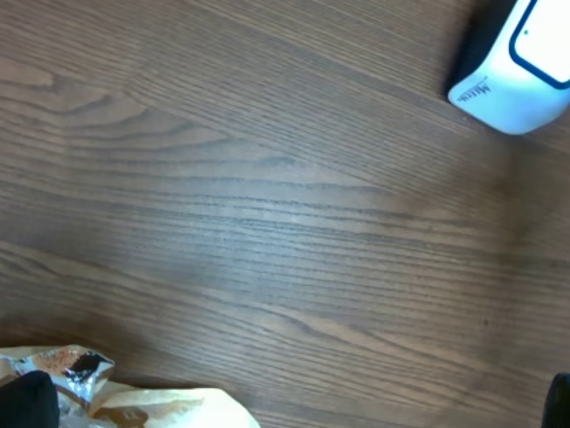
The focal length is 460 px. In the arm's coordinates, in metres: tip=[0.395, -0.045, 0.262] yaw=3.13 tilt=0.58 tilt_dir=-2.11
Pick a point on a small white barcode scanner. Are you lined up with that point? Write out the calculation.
Small white barcode scanner: pixel (538, 34)
Going straight down, the gripper lands at: (184, 290)
Offset right in the picture ≈ 0.264 m
Offset up in the picture ≈ 0.206 m
Picture right, in the arm's axes = (cos(yaw), sin(yaw)) = (cos(3.13), sin(3.13)) = (-1.000, 0.012)
Picture up, in the arm's axes = (-sin(yaw), cos(yaw)) = (-0.012, -1.000)
Move = offset right × picture right + offset up × picture up = 0.264 × (-1.000, 0.012) + 0.206 × (-0.012, -1.000) = (-0.266, -0.203) m
New position = tip + move = (0.395, -0.045) + (-0.266, -0.203) = (0.129, -0.248) m
Length of the move = √((-0.266)² + (-0.203)²) = 0.335 m
Lined up (within 0.02 m)? 0.335 ≥ 0.02, so no
